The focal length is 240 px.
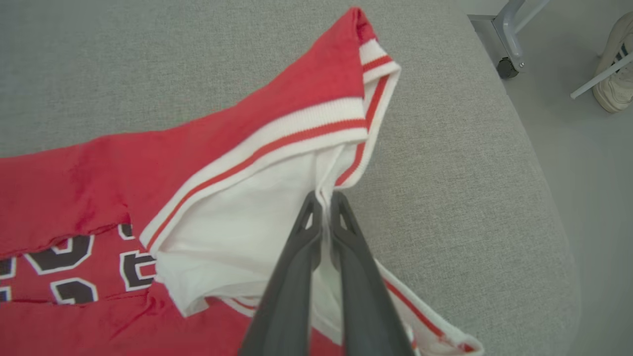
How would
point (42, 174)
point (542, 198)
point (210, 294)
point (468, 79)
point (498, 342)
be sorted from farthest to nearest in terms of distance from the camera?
1. point (468, 79)
2. point (542, 198)
3. point (498, 342)
4. point (42, 174)
5. point (210, 294)

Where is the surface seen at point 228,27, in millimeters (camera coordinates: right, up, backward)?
(-82, 140, -226)

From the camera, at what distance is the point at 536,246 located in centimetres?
20.5

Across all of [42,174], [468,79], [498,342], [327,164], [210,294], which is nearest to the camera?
[327,164]

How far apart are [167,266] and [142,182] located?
61mm

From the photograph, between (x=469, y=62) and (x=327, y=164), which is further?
(x=469, y=62)

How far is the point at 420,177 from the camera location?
206 mm

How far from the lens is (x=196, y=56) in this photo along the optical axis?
0.210 m

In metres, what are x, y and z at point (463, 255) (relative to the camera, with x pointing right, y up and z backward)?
(0.118, -0.062, -0.193)

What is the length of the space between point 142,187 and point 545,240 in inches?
12.72

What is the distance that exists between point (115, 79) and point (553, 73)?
1.052 meters

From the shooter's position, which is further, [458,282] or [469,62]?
[469,62]

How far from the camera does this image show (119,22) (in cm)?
21.3

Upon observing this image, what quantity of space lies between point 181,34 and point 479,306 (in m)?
0.338

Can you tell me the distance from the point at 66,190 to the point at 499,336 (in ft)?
1.067

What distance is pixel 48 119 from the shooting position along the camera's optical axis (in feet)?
0.577

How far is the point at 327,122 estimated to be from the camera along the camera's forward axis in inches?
3.91

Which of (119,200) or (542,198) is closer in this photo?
(119,200)

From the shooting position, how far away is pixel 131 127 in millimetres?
183

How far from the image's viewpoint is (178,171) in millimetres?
154

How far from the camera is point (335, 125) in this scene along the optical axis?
3.88 inches

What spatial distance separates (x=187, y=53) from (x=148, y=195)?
5.19 inches

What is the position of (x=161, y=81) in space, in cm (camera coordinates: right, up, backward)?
(-12.7, 7.9, -19.8)
